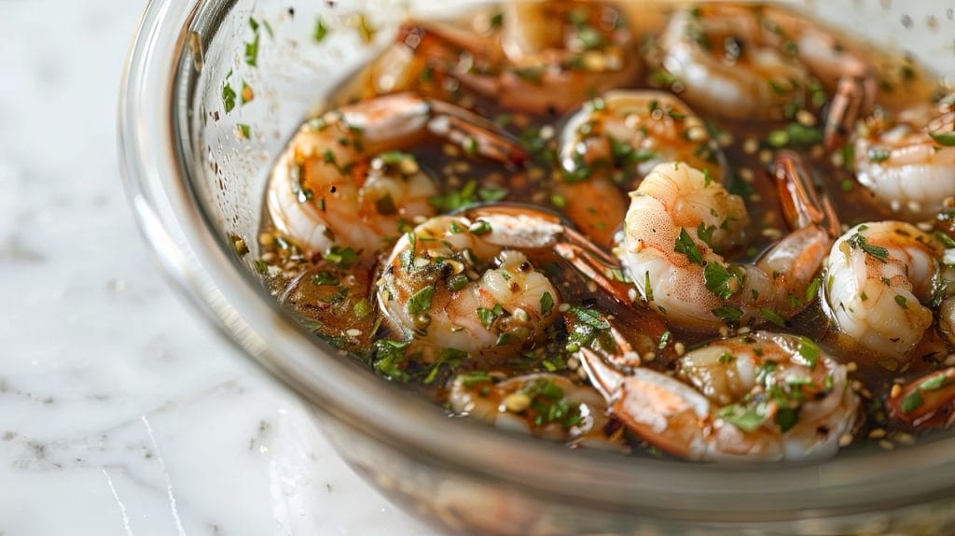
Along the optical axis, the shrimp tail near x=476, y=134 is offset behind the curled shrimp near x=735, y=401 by 7.8 centimeters.
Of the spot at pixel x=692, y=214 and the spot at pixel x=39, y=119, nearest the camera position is the spot at pixel x=692, y=214.
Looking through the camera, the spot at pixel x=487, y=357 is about 37.6 centimeters away.
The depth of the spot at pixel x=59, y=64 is 50.1 centimeters.
